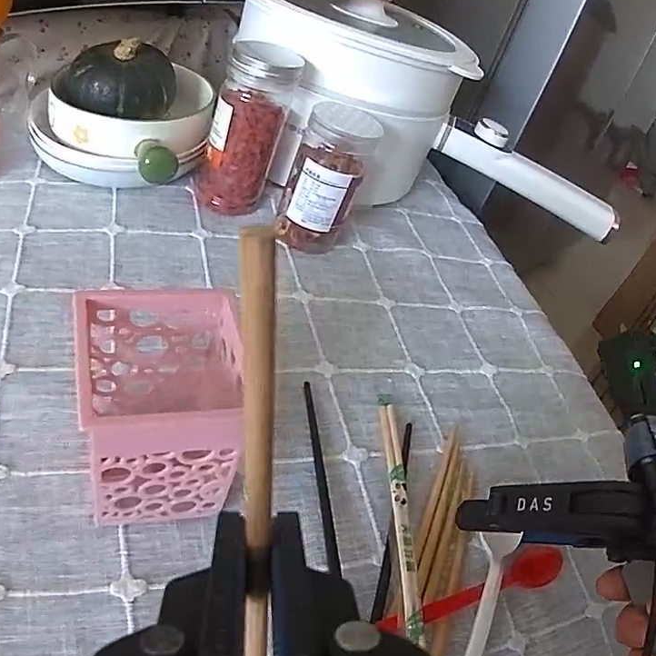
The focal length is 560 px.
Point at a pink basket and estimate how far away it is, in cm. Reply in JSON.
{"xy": [156, 361], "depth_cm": 28.3}
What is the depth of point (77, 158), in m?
0.412
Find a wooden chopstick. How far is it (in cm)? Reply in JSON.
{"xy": [258, 242], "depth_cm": 8.4}
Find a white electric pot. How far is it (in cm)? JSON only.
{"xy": [373, 57], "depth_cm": 37.8}
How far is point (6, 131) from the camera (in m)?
0.457
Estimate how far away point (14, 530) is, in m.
0.262
